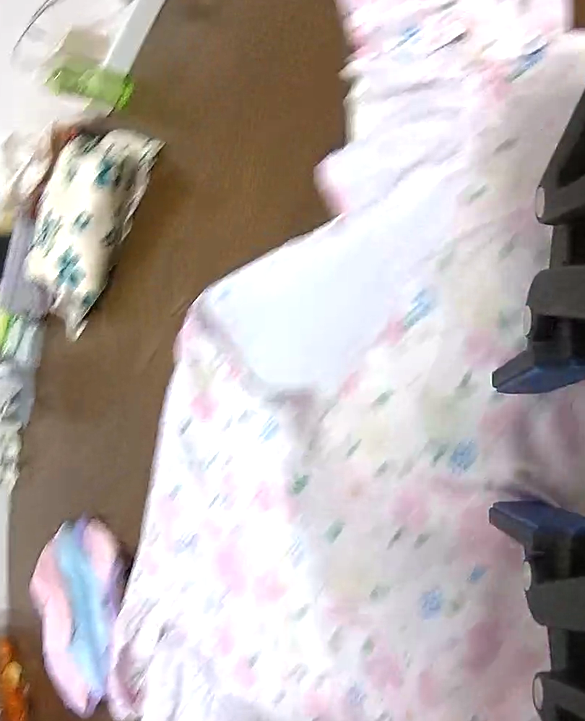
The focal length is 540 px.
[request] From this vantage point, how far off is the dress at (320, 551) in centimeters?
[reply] 21.2 cm.
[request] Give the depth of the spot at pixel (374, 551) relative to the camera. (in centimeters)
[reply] 19.5 cm.
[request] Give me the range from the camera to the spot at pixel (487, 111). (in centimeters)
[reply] 18.0 cm.
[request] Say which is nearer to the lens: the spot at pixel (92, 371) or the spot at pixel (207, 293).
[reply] The spot at pixel (207, 293).
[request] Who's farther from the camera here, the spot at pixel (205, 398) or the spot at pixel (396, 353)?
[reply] The spot at pixel (205, 398).
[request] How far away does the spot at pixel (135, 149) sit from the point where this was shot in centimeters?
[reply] 40.5 cm.
